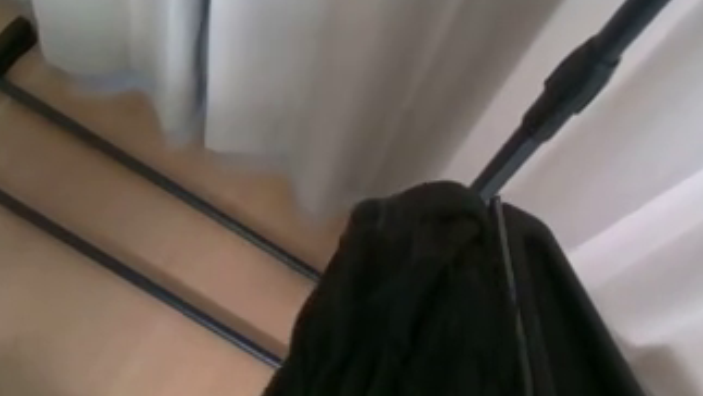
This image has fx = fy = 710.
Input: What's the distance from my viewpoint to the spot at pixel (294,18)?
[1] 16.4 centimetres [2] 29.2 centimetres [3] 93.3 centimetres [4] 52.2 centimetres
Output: 3
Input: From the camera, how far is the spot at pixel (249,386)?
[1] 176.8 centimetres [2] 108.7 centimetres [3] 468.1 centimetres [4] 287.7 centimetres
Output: 2
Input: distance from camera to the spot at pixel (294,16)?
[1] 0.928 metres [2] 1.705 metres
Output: 1
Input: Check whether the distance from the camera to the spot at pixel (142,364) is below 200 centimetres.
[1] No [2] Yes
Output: 2
